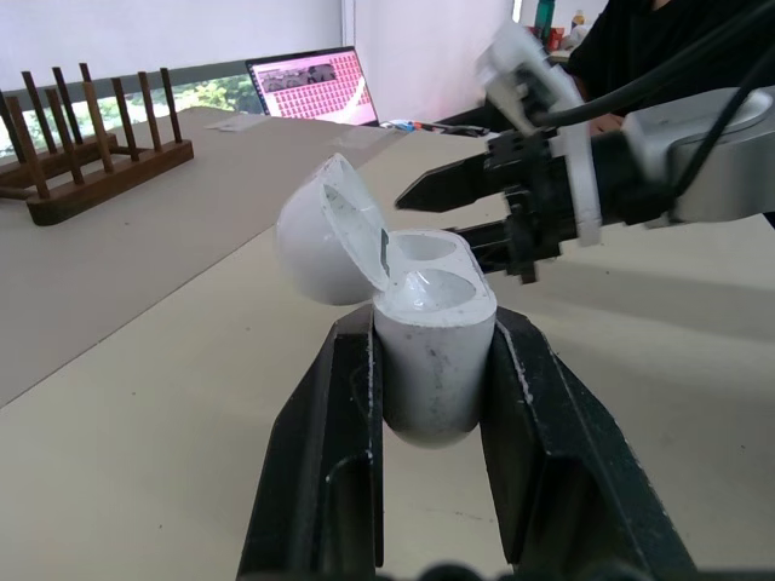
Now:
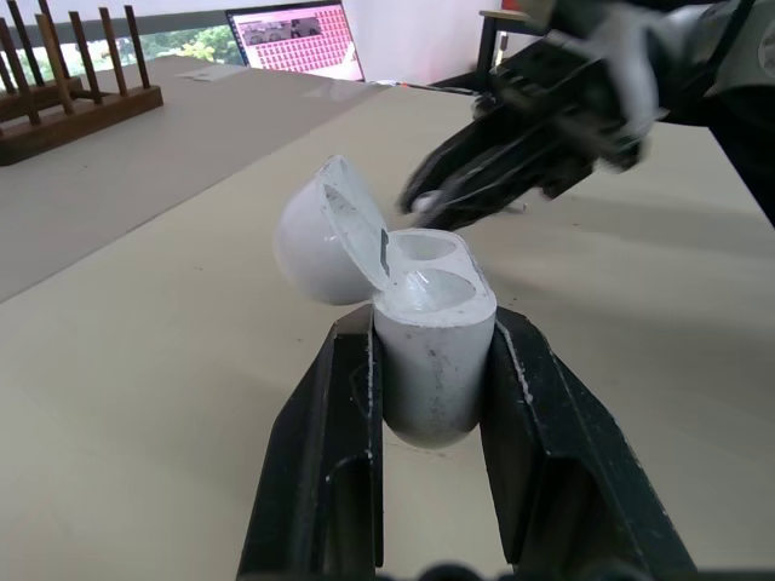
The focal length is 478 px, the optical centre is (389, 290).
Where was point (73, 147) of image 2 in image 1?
[112, 203]
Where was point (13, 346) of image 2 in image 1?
[76, 412]
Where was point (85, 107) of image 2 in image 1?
[123, 164]
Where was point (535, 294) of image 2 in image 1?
[573, 349]
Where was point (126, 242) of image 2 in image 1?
[172, 302]
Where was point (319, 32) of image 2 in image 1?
[334, 77]
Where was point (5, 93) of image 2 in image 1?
[48, 153]
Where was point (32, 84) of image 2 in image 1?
[73, 142]
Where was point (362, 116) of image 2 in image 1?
[385, 164]
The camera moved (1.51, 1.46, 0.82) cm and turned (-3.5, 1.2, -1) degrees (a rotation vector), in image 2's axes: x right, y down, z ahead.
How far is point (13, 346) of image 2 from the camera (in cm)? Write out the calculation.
In image 1: (76, 412)
Lens distortion: small
With the camera's turn undone = (76, 412) rotated by (3.5, -1.2, 1) degrees = (64, 377)
Parallax in x = 64 - 13 = 51 px
Pixels from centre = 64 - 389 = -325 px
Depth = (focal length * move right - pixels from centre * move ahead) / parallax = (478 * 1.51 - (-325) * 0.82) / 51 = (721.78 - (-266.5)) / 51 = 988.28 / 51 = 19.4 cm
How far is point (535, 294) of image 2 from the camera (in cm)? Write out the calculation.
In image 1: (573, 349)
Lens distortion: small
With the camera's turn undone = (573, 349) rotated by (3.5, -1.2, 1) degrees = (560, 322)
Parallax in y = 322 - 294 = 28 px
Pixels from centre = 322 - 290 = 32 px
Depth = (focal length * move down - pixels from centre * move ahead) / parallax = (478 * 1.46 - 32 * 0.82) / 28 = (697.88 - 26.24) / 28 = 671.64 / 28 = 24.0 cm
